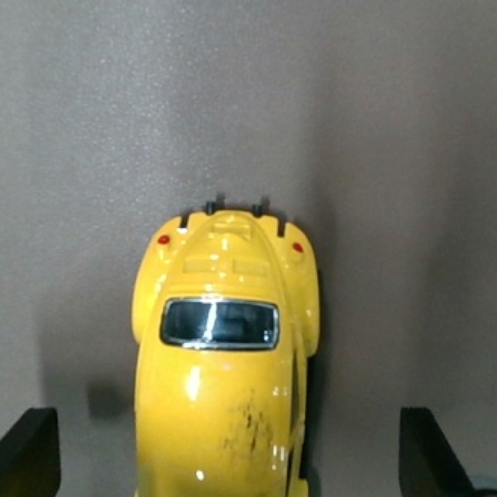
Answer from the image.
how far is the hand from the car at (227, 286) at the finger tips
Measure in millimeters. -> 53mm.
